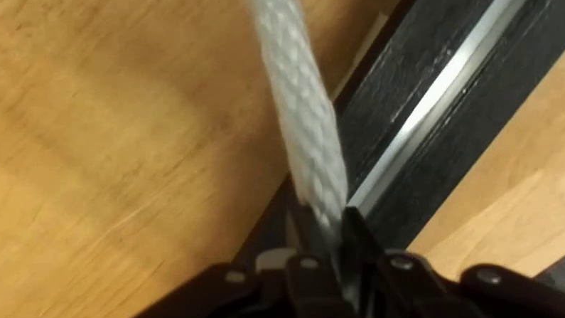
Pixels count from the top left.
**Work out how far the spot at pixel <423, 203> is from the spot at pixel <330, 255>. In cm, please. Just the number.**
10.2

**From where the camera is, is the spot at pixel <208, 294> the more distant one compared to the spot at pixel <423, 203>?**
nope

**Say the depth of the spot at pixel <426, 84>. In cm, please. Just the number.**
21.6

**Let me know the depth of the spot at pixel <330, 255>. In cm, please. Just the number.**
15.3

**Check whether the distance from the camera to the spot at pixel <200, 176> is below 70 cm.**
yep

